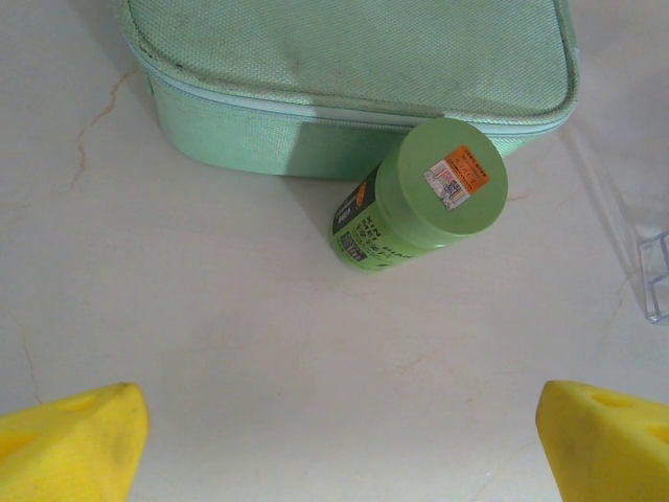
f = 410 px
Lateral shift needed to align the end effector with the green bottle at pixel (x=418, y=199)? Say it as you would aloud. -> Three centimetres to the right.
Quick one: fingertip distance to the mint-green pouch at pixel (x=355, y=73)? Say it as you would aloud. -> Fourteen centimetres.
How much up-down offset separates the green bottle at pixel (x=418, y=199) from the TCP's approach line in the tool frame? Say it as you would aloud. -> Two centimetres up.
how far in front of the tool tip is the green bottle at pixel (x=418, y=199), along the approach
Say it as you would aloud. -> Eight centimetres.
